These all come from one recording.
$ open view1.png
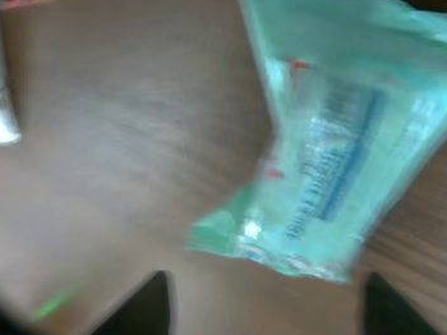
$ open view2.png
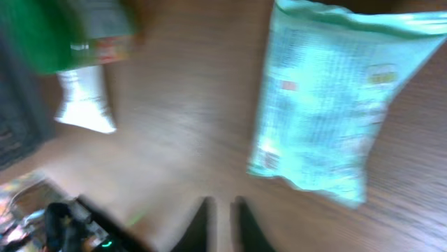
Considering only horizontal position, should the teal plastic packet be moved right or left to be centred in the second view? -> left
